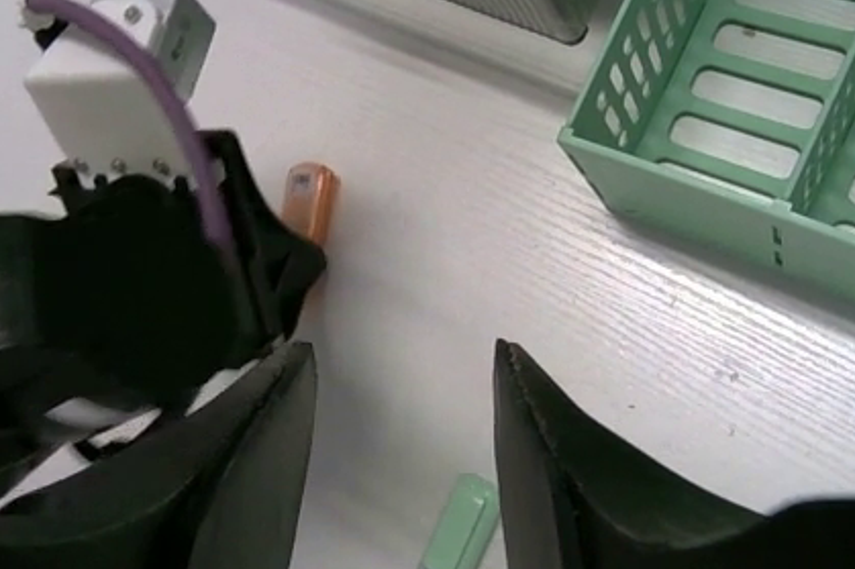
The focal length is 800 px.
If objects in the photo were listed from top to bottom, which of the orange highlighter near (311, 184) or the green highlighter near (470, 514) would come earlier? the orange highlighter
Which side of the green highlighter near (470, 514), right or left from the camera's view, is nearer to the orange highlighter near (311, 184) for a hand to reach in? left
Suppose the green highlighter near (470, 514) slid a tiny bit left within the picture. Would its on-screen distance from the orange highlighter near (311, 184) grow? no
